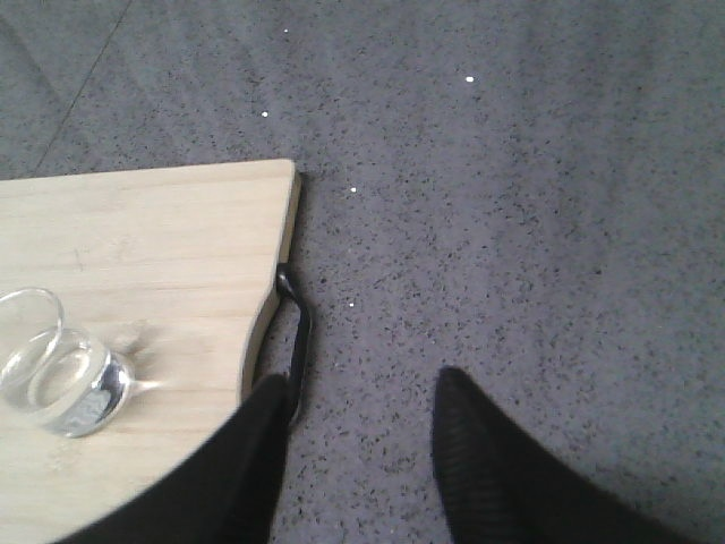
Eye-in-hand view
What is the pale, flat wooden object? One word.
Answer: Board
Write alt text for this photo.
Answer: A robot gripper reaches over a speckled dark countertop beside a pale wooden board with a clear glass item on it.
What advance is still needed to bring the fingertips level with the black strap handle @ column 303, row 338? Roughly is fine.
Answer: 6 inches
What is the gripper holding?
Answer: The gripper isn't holding anything.
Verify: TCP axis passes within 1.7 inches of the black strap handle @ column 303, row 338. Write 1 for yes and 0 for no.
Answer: 0
